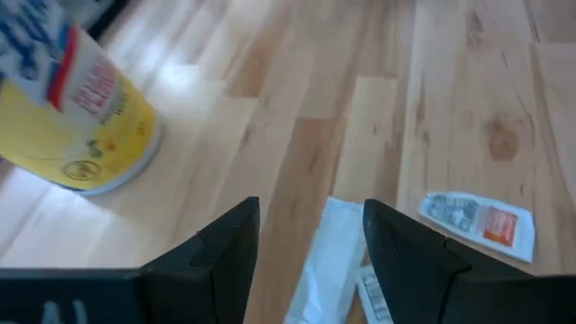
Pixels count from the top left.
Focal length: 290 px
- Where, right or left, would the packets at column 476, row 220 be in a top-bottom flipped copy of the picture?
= right
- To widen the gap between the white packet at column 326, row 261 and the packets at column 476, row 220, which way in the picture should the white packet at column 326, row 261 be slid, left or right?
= left
